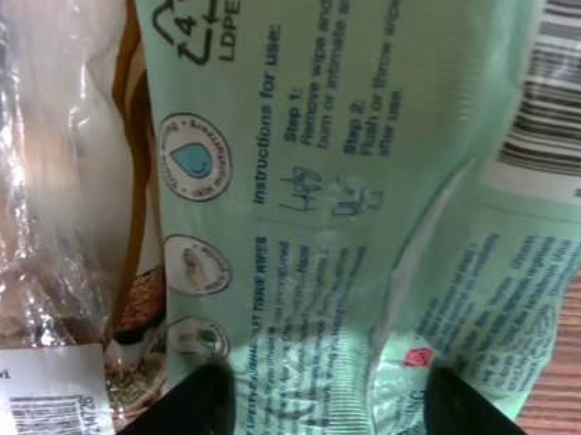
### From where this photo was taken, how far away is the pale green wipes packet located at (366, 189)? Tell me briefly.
Roughly 7 centimeters.

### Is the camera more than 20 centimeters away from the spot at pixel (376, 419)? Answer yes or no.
no

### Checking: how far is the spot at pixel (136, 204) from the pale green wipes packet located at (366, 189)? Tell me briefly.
About 4 centimeters, straight-line.

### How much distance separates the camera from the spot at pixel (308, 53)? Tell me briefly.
It's 6 centimeters away.

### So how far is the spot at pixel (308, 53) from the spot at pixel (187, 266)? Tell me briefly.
Estimated: 4 centimeters.

